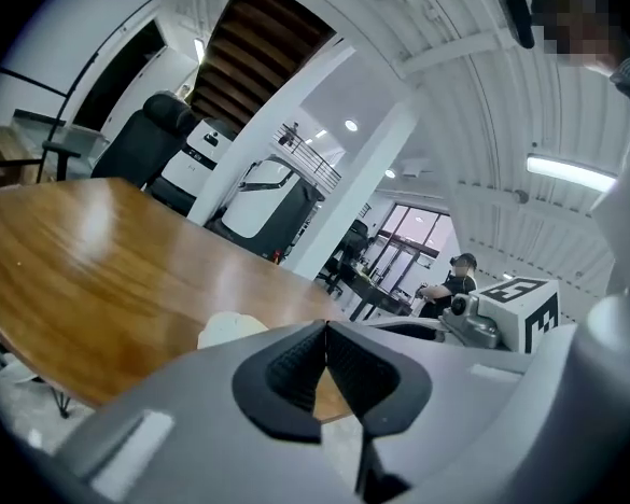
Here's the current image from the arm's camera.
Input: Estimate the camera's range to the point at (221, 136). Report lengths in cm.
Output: 135
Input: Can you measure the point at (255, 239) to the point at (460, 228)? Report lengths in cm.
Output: 375
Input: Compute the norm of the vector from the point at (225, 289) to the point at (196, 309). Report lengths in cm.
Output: 11
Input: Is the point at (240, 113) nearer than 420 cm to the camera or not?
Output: yep
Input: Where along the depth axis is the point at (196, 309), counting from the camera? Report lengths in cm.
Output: 25
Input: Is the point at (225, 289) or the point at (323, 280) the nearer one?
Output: point at (225, 289)
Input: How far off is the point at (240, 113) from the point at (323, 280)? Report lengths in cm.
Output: 297
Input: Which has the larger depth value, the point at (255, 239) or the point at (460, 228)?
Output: point at (460, 228)
